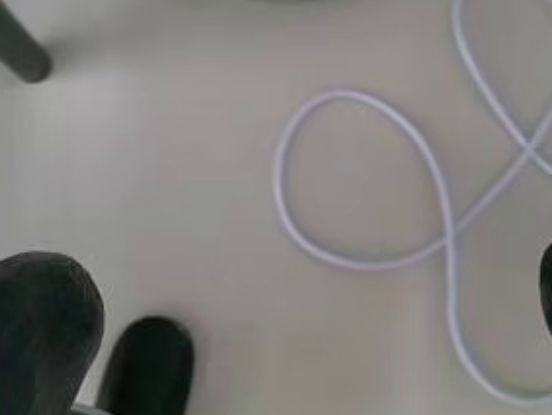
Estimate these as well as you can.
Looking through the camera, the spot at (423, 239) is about 677 millimeters away.
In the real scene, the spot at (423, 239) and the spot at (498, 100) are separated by 138 millimeters, point to point.
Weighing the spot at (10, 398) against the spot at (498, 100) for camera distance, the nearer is the spot at (10, 398).
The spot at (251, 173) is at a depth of 667 millimeters.
